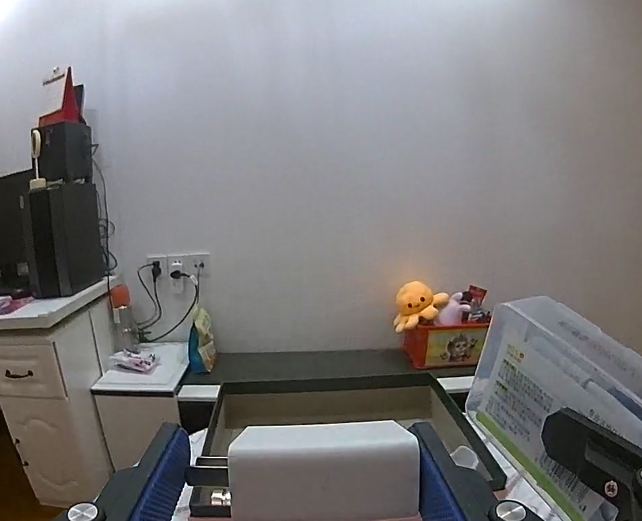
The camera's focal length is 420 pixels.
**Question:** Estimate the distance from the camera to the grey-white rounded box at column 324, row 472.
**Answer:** 0.08 m

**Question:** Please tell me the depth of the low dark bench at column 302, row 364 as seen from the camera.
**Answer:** 1.40 m

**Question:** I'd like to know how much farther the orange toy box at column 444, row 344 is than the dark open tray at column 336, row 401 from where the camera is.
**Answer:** 0.84 m

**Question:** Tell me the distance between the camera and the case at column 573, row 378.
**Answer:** 0.11 m

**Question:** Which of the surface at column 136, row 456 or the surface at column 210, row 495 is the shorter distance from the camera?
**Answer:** the surface at column 210, row 495

